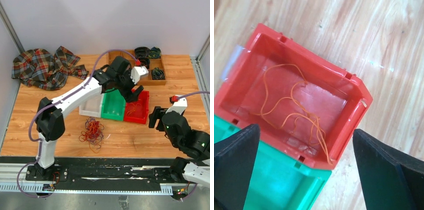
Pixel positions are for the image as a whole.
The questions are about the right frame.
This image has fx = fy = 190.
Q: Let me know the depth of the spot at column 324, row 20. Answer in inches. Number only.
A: 11.9
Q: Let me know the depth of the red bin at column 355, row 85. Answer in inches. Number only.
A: 9.1
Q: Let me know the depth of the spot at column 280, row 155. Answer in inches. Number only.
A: 8.6
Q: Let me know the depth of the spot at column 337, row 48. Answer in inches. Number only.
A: 12.0
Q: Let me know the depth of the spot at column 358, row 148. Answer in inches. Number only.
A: 5.3
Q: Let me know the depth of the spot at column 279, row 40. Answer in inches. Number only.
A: 8.6
